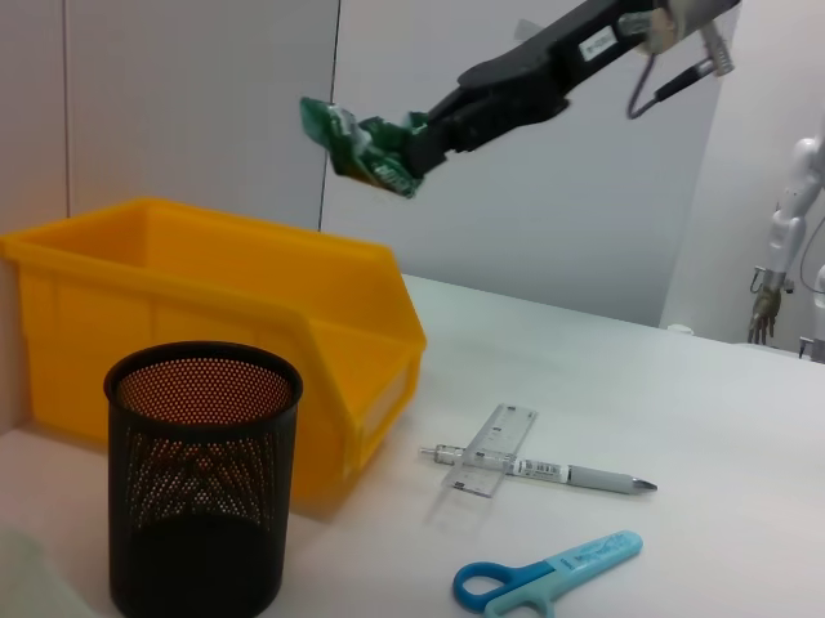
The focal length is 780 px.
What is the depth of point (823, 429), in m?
0.625
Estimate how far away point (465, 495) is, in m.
0.473
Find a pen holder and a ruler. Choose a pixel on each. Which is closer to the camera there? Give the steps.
Pen holder: at (201, 411), depth: about 38.7 cm
Ruler: at (480, 470), depth: about 49.0 cm
Comparison: 38.7 < 49.0
Closer to the camera: pen holder
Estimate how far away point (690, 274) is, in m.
2.422
